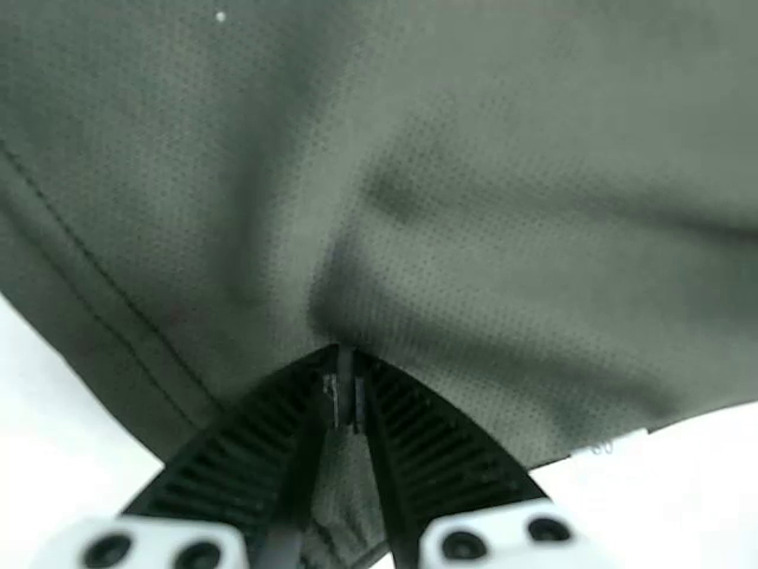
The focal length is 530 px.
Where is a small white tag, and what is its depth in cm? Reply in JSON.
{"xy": [604, 449], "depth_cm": 13.6}
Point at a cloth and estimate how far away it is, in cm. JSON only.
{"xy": [495, 196], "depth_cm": 11.3}
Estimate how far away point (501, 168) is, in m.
0.110
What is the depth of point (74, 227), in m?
0.108
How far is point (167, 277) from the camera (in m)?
0.112
